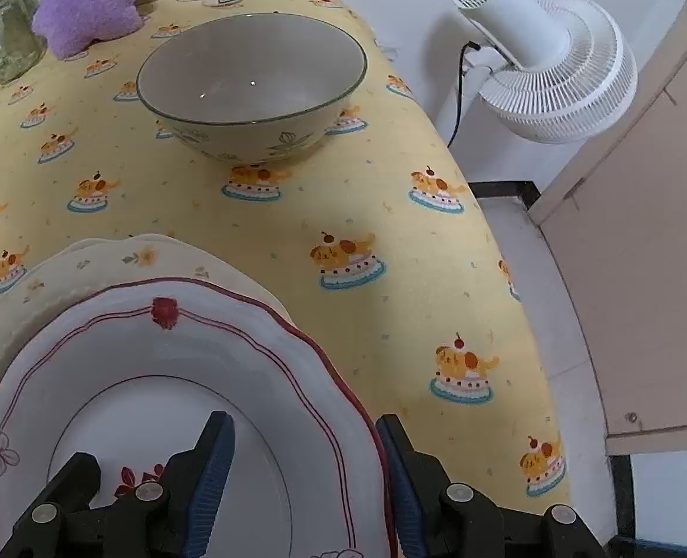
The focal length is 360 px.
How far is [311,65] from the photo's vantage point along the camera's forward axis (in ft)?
0.668

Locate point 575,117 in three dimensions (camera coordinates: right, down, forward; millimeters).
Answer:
(311, -224, 376)

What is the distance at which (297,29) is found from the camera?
19.6 centimetres

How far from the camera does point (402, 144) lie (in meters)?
0.245

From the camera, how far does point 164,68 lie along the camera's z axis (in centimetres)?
17.3

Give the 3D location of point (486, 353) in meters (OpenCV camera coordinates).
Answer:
(0.081, 0.039, 0.189)

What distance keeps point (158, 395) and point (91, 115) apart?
26.2 cm

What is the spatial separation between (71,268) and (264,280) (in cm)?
10.1

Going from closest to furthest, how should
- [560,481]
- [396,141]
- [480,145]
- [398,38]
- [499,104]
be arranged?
[560,481], [396,141], [499,104], [398,38], [480,145]

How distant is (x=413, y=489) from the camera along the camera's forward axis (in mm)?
76

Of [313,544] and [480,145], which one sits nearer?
[313,544]

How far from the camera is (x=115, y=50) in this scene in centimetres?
27.9

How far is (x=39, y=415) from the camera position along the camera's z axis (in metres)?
0.106

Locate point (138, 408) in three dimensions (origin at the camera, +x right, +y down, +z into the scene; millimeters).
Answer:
(-82, 50, 121)

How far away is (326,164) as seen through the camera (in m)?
0.227

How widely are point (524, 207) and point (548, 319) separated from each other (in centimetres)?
42.5

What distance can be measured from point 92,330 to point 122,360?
1.8cm

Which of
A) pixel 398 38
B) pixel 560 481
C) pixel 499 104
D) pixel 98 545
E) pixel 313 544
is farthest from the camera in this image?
pixel 398 38

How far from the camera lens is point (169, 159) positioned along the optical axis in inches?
8.54

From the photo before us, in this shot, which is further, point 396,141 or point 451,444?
point 396,141

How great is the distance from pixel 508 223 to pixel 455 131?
70.3 centimetres

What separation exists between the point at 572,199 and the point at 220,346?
1200mm
